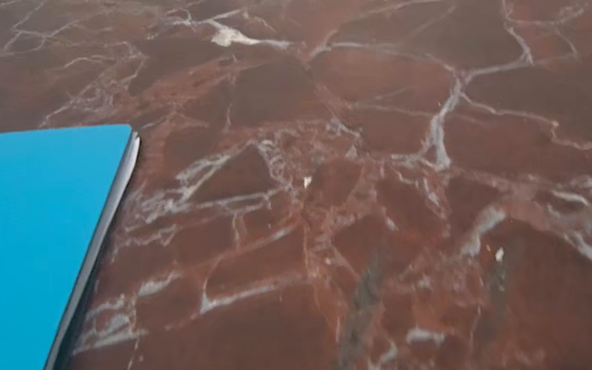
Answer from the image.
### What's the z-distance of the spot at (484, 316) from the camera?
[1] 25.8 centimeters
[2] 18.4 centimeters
[2] 18.4 centimeters

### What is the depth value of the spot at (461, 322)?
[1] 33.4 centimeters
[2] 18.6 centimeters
[2] 18.6 centimeters

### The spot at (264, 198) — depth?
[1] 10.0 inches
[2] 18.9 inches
[1] 10.0 inches

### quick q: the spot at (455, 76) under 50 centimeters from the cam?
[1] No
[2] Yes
[2] Yes

